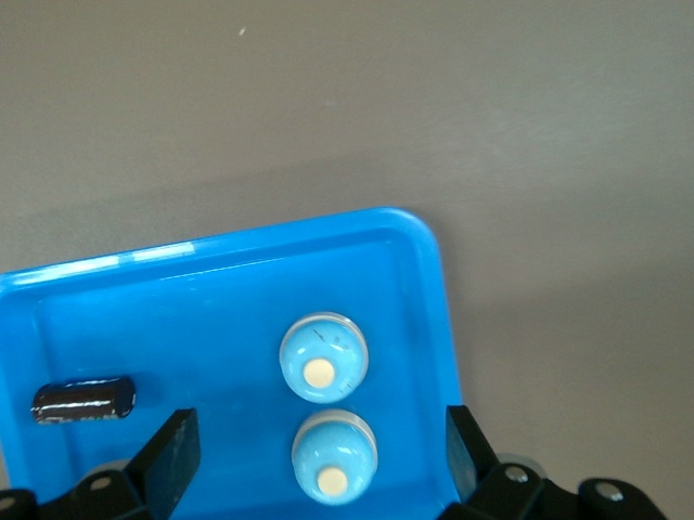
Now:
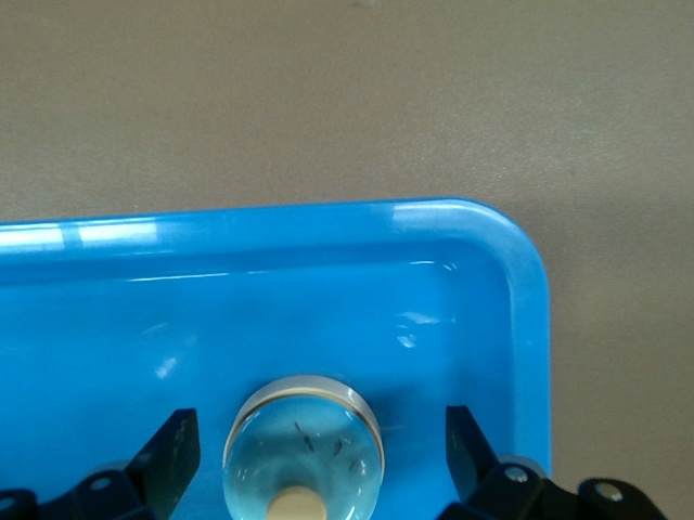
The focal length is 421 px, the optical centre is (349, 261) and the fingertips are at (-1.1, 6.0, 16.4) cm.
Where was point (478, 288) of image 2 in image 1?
[408, 256]
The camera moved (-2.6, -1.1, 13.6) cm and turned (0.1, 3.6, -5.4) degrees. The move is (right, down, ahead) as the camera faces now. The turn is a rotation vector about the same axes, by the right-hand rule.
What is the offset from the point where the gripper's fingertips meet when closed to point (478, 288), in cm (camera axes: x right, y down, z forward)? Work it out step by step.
Same point in image 1: (408, 256)
Lens distortion: small
Without the rotation = (408, 256) rotated by (-0.1, -3.6, 5.4) degrees = (381, 261)
Disparity in x = 381 − 478 = -97 px
Pixels from centre = 381 − 349 = 32 px
Depth = (focal length × move right − pixels from centre × move ahead) / disparity = (421 × (-2.6) − 32 × 13.6) / (-97) = (-1094.6 − 435.2) / (-97) = -1529.8 / (-97) = 15.8 cm
Right of the camera = (x − centre x) × depth / focal length = (478 − 349) × 15.8 / 421 = 4.8 cm
Down from the camera = (y − centre y) × depth / focal length = (288 − 261) × 15.8 / 421 = 1.0 cm
From the fingertips = (right, down, depth) − fingertips = (4.8, 1.0, 15.8) − (-1.1, 6.0, 16.4) = (5.9, -5.0, -0.6) cm
If I closed now, would that point be between the fingertips? no
